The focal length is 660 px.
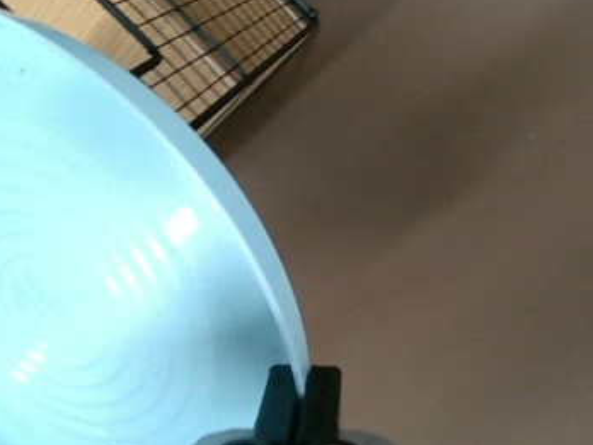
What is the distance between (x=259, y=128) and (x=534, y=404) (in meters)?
0.326

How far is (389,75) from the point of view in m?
0.455

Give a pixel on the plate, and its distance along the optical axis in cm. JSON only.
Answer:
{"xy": [24, 270], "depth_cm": 19.4}

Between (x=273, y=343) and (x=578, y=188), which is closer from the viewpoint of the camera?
(x=273, y=343)

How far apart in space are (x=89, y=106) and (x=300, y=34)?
0.948 ft

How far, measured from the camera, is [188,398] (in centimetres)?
19.0

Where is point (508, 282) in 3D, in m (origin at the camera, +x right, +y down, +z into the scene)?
(0.165, 0.046, 0.506)

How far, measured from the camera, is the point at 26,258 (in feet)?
0.628

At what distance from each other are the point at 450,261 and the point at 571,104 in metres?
0.153

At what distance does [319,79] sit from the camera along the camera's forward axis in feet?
1.545

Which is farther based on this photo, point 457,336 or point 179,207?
point 457,336

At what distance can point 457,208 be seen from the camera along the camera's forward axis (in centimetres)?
48.9

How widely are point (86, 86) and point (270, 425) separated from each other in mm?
83

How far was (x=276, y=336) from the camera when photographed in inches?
6.50

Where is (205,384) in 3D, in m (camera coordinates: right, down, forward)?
(-0.024, 0.043, 0.185)

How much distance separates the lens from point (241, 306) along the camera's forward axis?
16.7 centimetres

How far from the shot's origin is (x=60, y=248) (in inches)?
7.30

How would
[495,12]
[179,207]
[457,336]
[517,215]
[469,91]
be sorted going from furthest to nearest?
[457,336], [517,215], [469,91], [495,12], [179,207]
